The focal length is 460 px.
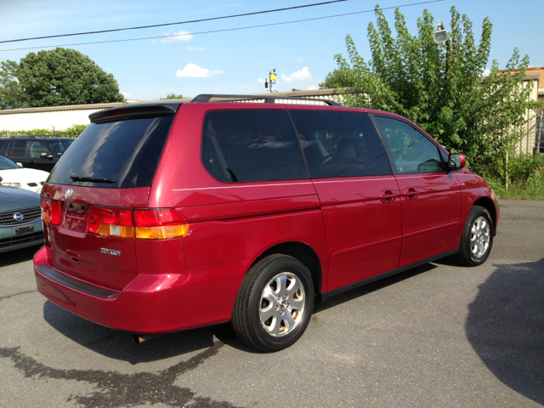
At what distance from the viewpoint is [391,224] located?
4.27 metres

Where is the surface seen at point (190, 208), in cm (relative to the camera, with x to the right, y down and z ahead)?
(-51, 3, 293)

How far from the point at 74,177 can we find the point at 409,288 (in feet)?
11.2

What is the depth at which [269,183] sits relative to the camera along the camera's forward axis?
3.39 meters

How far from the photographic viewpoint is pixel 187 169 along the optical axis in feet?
9.83

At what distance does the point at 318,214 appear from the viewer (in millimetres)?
3643

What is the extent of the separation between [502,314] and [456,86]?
8.02 m

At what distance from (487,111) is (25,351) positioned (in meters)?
10.6

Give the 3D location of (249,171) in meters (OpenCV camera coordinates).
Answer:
(-0.16, -0.23, 3.32)

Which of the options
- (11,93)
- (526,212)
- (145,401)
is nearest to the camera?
(145,401)

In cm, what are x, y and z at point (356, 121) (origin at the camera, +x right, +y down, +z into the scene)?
(79, -77, 434)

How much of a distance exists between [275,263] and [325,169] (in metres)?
0.97

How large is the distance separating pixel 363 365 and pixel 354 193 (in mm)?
1410

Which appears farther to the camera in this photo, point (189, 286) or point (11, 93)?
point (11, 93)

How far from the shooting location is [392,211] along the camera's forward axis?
4266mm

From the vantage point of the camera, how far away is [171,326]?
2959mm

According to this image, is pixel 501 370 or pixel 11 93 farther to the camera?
pixel 11 93

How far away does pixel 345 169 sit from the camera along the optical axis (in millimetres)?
4004

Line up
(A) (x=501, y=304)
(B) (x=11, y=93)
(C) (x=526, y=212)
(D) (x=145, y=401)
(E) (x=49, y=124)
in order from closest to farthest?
1. (D) (x=145, y=401)
2. (A) (x=501, y=304)
3. (C) (x=526, y=212)
4. (E) (x=49, y=124)
5. (B) (x=11, y=93)

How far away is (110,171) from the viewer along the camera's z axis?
3.14 meters

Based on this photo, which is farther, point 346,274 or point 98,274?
point 346,274

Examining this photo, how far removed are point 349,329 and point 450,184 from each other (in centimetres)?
214

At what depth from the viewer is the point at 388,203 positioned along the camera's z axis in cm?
422
